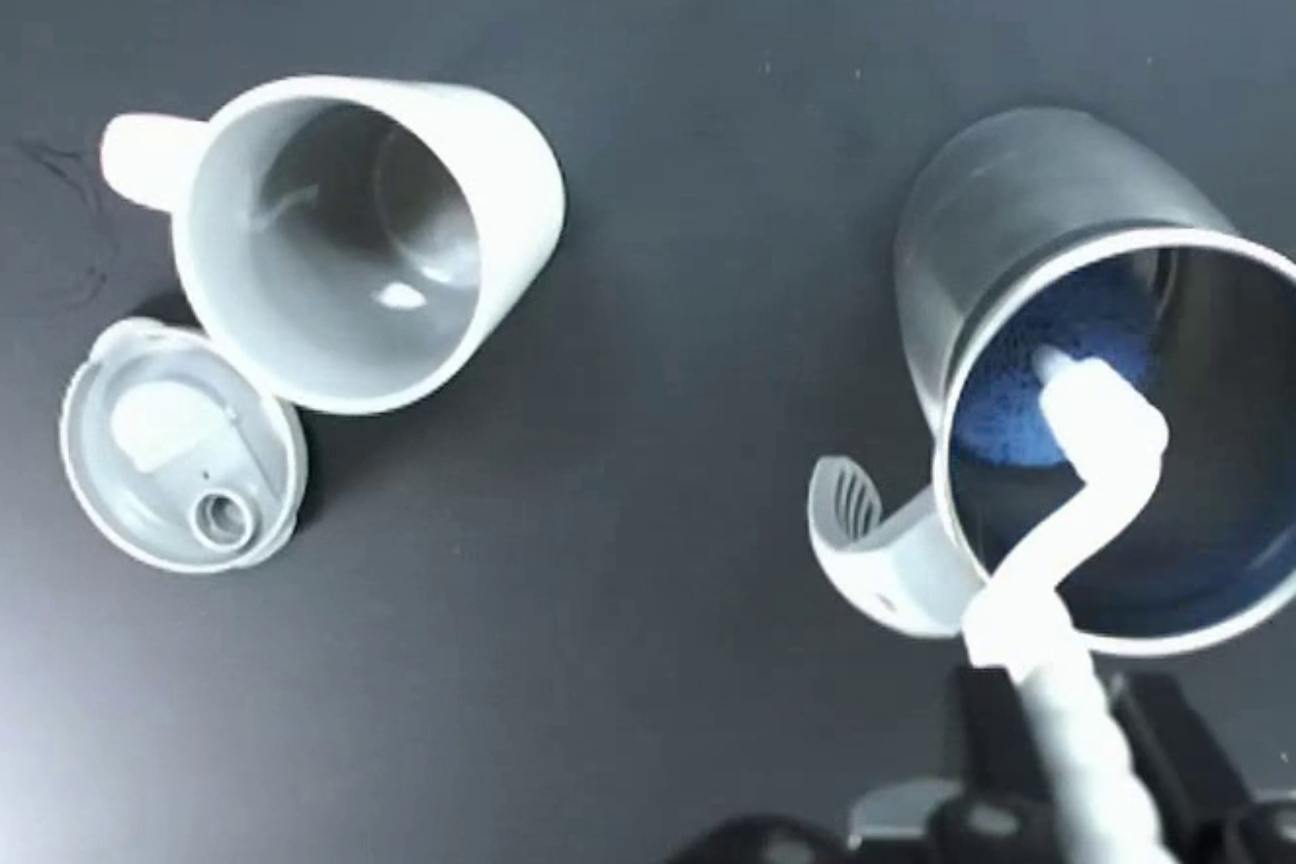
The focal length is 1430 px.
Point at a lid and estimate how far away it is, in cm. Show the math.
Pixel: (182, 446)
Edges: (76, 370), (283, 544)
Size in the image = √((283 - 76)² + (544 - 370)²) = 270 px
Real size ≈ 9.4 cm
Distance from the camera = focal length · real size / size in the image = 1430 · 9.4 / 270 = 49.8 cm
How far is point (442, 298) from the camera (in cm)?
48.7
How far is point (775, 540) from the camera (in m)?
0.539
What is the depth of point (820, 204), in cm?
49.1
